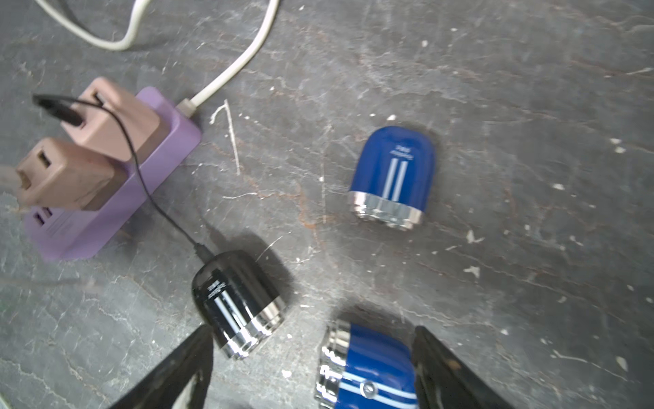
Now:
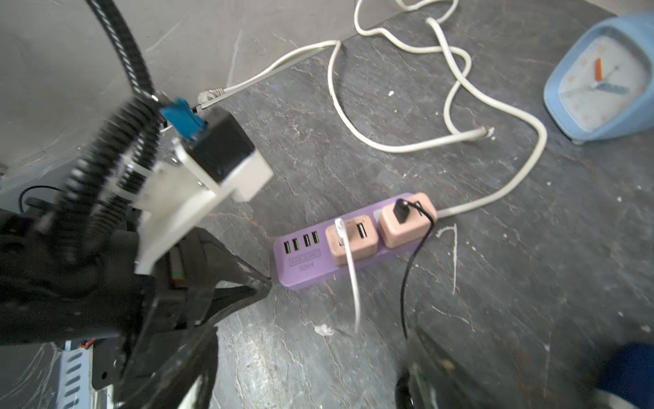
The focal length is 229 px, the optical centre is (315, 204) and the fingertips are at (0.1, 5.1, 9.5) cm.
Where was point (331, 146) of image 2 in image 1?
[74, 71]
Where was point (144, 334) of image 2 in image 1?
out of view
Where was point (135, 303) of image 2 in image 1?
out of view
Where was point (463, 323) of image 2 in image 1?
[252, 196]
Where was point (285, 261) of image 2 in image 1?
[43, 234]
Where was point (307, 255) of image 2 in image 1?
[62, 216]
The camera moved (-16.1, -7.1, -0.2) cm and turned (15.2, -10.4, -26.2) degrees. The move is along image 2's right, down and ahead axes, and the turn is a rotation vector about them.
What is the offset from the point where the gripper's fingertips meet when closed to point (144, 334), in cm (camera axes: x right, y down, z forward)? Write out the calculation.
Same point in image 1: out of view, so can't triangulate
Estimated depth ≈ 11.3 cm
Right of the camera ≈ -8.4 cm
Down from the camera ≈ 6.0 cm
From the fingertips = (right, down, depth) − fingertips = (-8.4, 6.0, 11.3) − (0.1, 5.1, 9.5) = (-8.5, 0.9, 1.8) cm
Between the fingers? no
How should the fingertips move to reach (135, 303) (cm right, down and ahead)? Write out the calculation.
Same point in image 1: out of view, so can't triangulate
Estimated depth ≈ 12.7 cm
Right of the camera ≈ -9.9 cm
Down from the camera ≈ 5.1 cm
From the fingertips = (right, down, depth) − fingertips = (-9.9, 5.1, 12.7) − (0.1, 5.1, 9.5) = (-10.0, 0.0, 3.2) cm
Between the fingers? no
